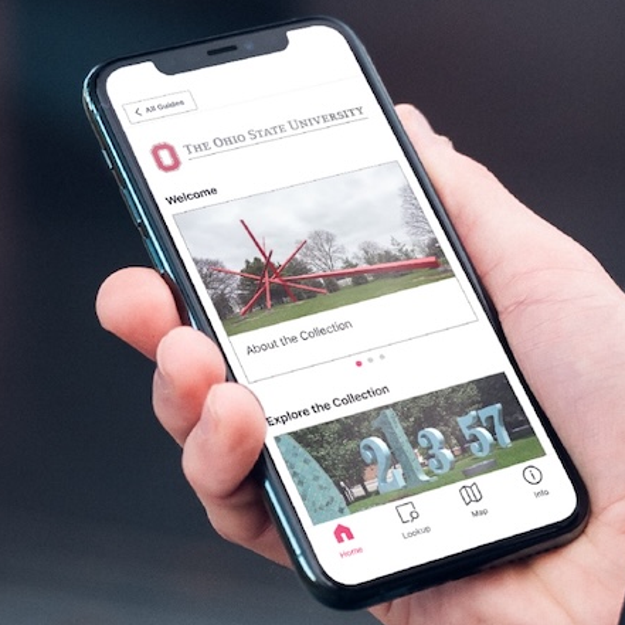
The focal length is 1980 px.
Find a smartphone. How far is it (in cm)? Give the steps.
Location: (336, 308)
Edges: (192, 46), (476, 570)
Apparent size = sqrt((476 - 192)^2 + (570 - 46)^2) = 596 px
Real size ≈ 14.3 cm
Distance = focal length * real size / apparent size = 1980 * 14.3 / 596 = 47.5 cm
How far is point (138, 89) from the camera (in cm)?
49.0
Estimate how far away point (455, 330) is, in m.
0.48
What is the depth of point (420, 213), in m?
0.49
